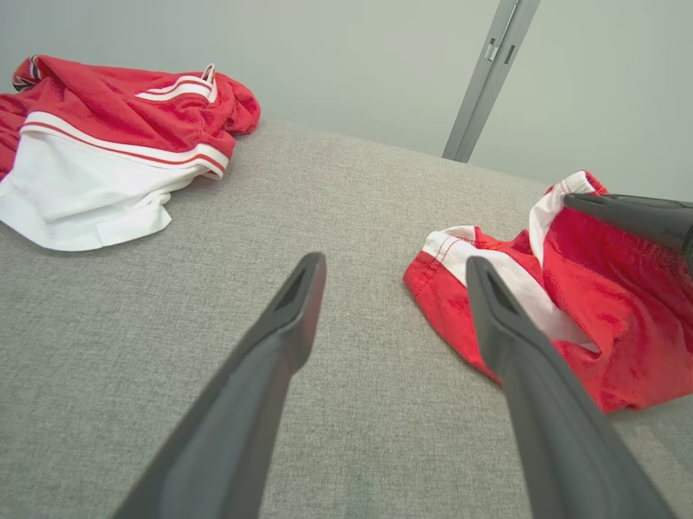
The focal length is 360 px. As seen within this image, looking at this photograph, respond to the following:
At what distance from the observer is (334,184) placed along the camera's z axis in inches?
12.83

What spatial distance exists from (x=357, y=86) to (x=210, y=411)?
2.295 ft

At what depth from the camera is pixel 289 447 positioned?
6.63 inches

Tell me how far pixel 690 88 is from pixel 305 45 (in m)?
0.794

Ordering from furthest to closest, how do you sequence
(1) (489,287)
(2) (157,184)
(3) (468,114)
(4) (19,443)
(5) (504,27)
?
(3) (468,114) → (5) (504,27) → (2) (157,184) → (4) (19,443) → (1) (489,287)

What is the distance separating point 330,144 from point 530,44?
19.49 inches

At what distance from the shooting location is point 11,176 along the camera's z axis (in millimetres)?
230

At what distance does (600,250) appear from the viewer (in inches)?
8.40

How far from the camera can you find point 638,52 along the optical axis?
1.976ft

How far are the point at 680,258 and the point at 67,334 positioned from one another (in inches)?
13.19

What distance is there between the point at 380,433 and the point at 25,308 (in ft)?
0.624

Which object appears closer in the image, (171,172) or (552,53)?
(171,172)

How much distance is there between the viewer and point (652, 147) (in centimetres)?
72.4

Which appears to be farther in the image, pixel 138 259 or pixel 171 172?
pixel 171 172

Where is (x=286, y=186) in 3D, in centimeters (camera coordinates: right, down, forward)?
(-5.1, -6.3, 30.8)

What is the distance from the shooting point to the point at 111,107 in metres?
0.269

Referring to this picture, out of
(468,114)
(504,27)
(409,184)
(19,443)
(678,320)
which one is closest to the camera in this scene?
(19,443)

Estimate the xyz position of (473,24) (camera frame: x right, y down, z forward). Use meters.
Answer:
(0.225, -0.420, 0.589)

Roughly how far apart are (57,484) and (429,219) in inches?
11.11

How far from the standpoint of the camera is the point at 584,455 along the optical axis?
5.0 cm

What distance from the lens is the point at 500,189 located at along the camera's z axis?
0.408m

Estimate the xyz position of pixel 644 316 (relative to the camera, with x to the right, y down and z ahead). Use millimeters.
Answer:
(178, 34, 192)
